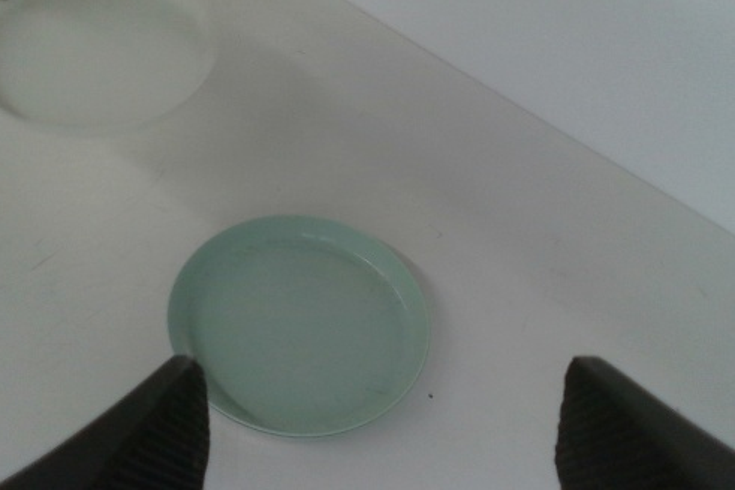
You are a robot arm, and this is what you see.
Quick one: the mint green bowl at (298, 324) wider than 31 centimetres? no
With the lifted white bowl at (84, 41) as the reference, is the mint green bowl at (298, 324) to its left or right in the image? right
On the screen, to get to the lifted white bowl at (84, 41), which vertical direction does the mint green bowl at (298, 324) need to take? up
